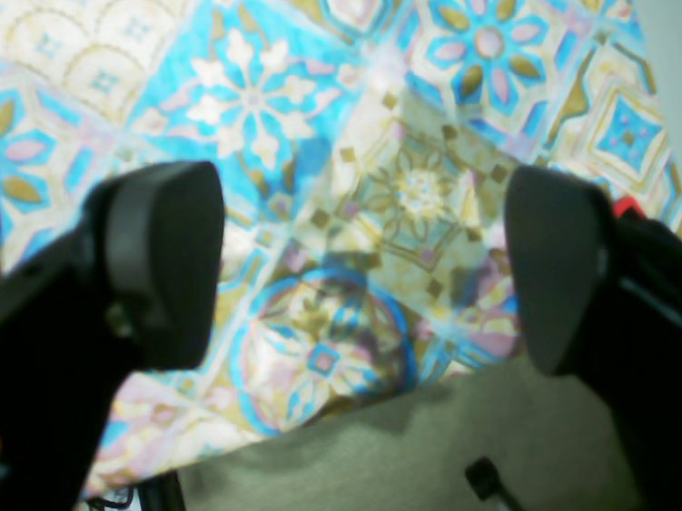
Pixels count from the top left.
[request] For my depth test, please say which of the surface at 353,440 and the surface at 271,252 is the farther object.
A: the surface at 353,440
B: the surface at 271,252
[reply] A
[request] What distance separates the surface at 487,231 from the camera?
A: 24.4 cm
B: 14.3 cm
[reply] A
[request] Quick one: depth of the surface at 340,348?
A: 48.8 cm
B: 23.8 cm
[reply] B
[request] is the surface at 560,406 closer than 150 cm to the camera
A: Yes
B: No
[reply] A
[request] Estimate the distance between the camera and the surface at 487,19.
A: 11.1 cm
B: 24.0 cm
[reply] B
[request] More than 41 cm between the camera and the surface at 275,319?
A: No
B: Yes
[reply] A
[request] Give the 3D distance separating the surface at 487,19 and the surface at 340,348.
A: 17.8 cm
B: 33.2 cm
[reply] A
